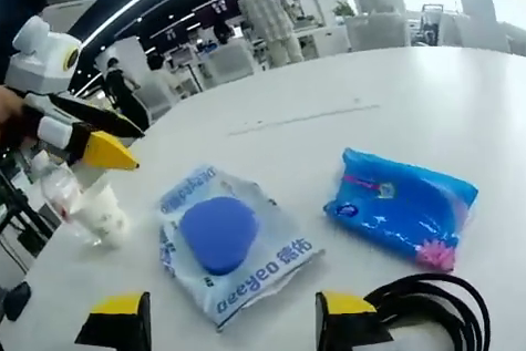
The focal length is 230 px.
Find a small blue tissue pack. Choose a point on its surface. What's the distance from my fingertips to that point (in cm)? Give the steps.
Where the fingertips would meet: pixel (251, 289), depth ≈ 12.8 cm
Small blue tissue pack: pixel (233, 248), depth ≈ 21.2 cm
Ahead = object depth − fingertip depth = 21.2 − 12.8 = 8.4 cm
Right of the fingertips ≈ -1.1 cm
Down from the fingertips ≈ -0.5 cm
Distance = √(ahead² + right² + down²) = √(8.4² + (-1.1)² + (-0.5)²) = 8.5 cm
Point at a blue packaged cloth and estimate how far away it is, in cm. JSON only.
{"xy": [408, 208], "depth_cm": 15.0}
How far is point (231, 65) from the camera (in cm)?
226.3
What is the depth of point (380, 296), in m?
0.12
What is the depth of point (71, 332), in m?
0.20
